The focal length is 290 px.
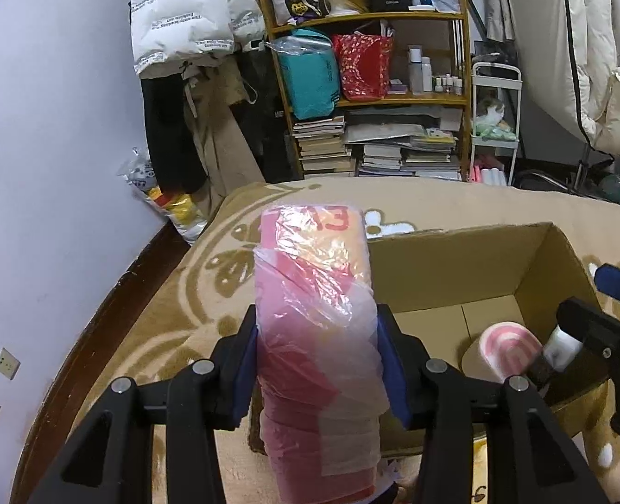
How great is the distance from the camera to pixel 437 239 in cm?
20.1

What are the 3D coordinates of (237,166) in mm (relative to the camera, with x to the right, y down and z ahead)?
(-286, -331, 1053)

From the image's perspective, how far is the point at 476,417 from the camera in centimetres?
6.3

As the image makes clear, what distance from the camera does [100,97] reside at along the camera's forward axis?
0.740m

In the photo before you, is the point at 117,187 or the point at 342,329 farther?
the point at 117,187

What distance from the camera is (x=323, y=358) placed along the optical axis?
0.319 feet

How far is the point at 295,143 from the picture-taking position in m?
1.054

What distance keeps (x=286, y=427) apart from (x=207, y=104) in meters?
1.033

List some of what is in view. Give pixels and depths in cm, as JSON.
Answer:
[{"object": "pink-striped round plush", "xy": [510, 349], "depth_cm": 17.3}, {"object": "open cardboard box", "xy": [452, 261], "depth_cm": 21.8}, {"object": "pink plastic-wrapped soft pack", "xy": [318, 335], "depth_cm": 9.9}]

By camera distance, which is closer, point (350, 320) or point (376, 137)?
point (350, 320)

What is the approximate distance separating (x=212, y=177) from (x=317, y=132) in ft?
1.445

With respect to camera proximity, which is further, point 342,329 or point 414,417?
point 342,329

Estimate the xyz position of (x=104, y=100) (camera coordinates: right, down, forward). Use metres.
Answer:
(-0.790, -0.561, 0.761)

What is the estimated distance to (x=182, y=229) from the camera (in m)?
1.128

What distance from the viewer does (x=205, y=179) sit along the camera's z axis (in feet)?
3.357

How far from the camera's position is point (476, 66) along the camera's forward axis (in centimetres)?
68.8

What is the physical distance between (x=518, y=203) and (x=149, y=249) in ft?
4.249

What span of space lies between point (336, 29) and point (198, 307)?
97.7 centimetres
